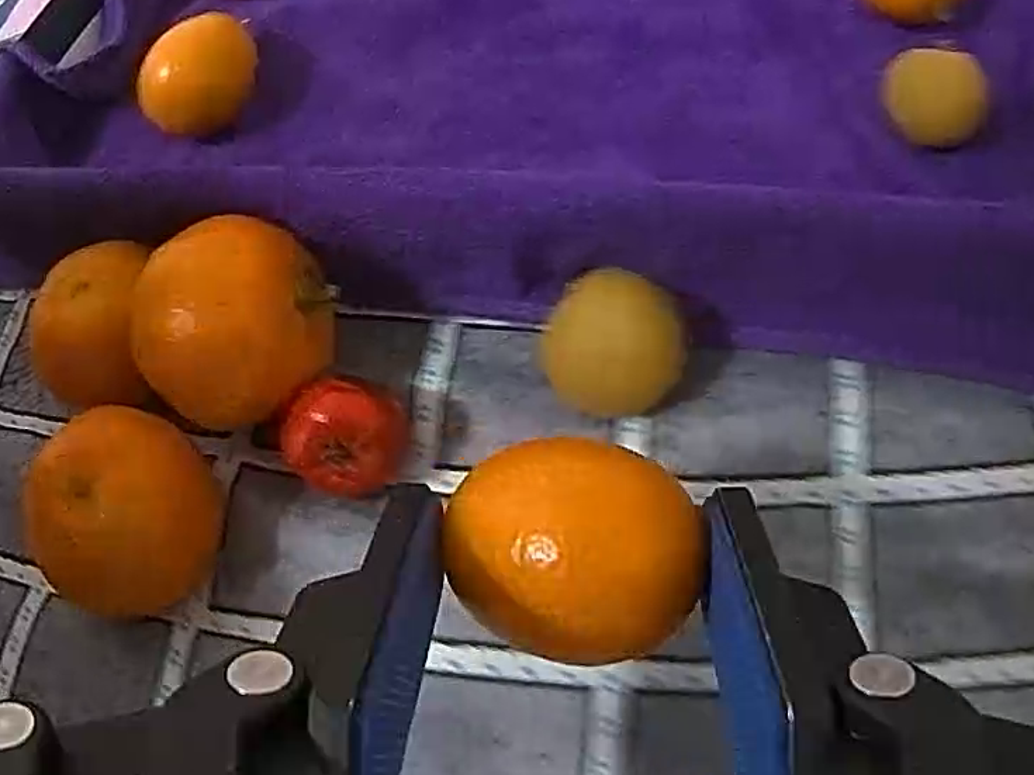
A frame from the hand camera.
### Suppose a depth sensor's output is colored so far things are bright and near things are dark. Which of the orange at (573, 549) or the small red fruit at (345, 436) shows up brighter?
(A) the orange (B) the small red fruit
B

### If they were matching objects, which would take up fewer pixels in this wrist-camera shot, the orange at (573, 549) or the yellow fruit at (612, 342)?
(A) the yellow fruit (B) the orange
A

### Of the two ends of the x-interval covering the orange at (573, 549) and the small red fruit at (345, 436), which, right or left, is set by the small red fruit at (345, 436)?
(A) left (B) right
A

